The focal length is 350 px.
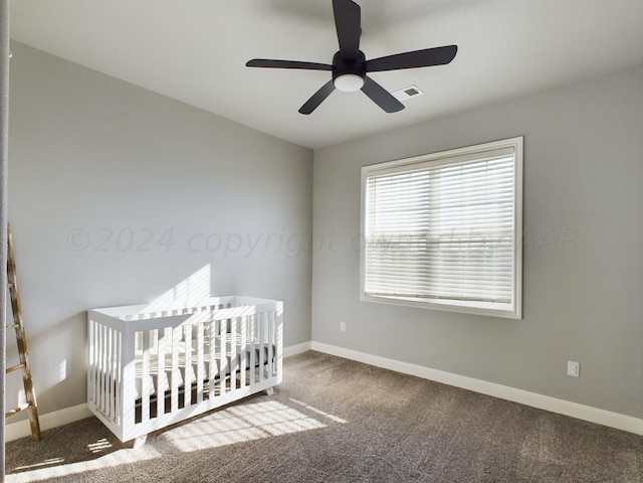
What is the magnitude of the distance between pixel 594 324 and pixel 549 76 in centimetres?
182

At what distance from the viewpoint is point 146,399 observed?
6.93 ft

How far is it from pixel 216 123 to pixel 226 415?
2.53 meters

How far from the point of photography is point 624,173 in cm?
242

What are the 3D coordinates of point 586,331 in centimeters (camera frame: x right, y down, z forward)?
(194, 66, 254)

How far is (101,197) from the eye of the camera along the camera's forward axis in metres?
2.56

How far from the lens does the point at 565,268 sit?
2637 mm

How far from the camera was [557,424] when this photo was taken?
2.45m

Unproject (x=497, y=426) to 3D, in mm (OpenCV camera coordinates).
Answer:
(1228, 1284, 2422)

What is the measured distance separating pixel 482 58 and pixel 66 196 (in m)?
2.97

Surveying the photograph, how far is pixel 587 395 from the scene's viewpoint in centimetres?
252

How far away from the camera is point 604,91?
8.19ft

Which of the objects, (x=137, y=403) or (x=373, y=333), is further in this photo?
(x=373, y=333)

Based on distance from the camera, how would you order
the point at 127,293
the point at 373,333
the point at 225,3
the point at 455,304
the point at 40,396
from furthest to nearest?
the point at 373,333, the point at 455,304, the point at 127,293, the point at 40,396, the point at 225,3

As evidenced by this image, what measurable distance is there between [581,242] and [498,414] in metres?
1.42

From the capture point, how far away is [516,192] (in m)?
2.84

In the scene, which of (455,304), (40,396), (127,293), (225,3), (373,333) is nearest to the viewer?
(225,3)

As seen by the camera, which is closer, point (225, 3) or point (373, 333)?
point (225, 3)

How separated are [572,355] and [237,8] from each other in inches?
127

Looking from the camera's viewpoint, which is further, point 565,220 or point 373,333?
point 373,333

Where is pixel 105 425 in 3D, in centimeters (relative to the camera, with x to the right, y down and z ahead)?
(-139, 118, 224)

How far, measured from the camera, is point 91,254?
2506 mm

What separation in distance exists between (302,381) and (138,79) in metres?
2.86
